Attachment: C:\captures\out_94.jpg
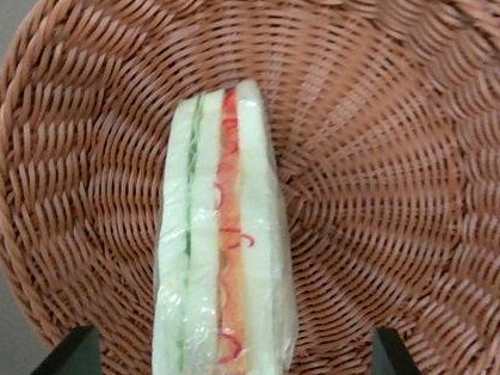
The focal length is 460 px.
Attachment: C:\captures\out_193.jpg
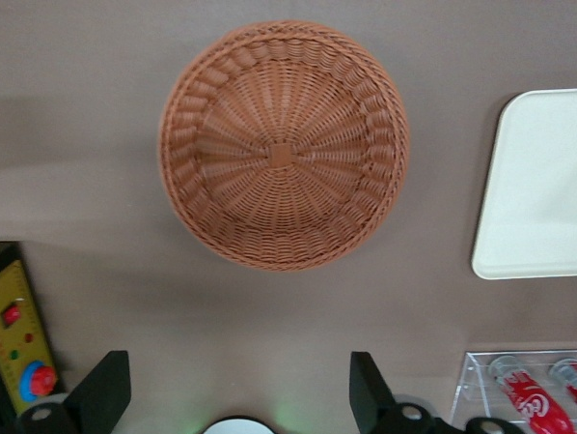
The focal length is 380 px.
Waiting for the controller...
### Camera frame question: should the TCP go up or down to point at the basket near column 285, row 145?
Up, in its own frame.

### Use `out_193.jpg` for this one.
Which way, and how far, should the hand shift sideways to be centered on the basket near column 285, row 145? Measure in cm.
Just about 3.2 cm to the right.

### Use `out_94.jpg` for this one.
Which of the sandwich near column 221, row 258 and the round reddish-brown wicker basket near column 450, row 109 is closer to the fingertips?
It's the sandwich that's closer.

